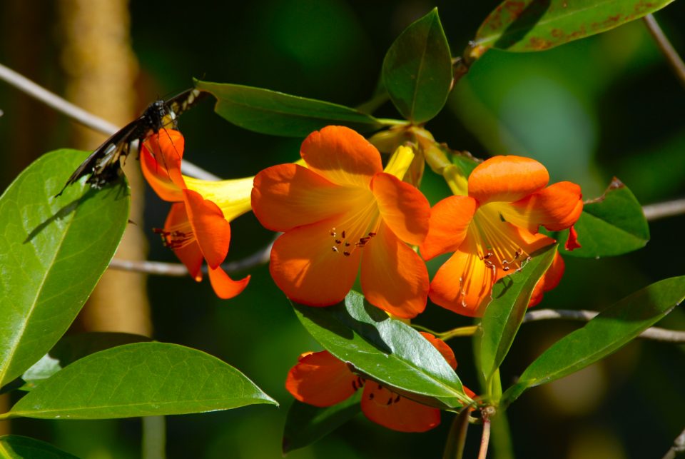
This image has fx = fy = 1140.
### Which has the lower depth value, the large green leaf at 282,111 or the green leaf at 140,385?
green leaf

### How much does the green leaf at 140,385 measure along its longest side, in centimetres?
7.6

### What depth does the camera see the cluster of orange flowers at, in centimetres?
37.6

